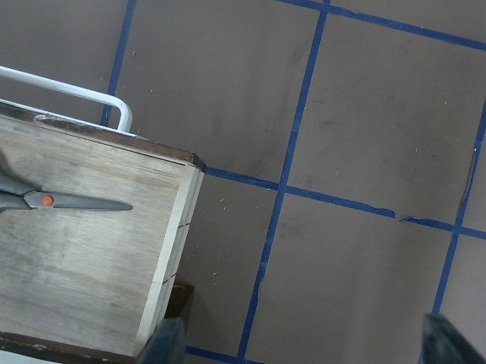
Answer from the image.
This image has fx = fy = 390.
Measure how far the scissors near (18, 195) is from the gripper's fingertips. Measure in cm. Number only. 34.8
how far the white handle near (13, 74) from gripper fingers
Measure in cm. Number only. 36.4
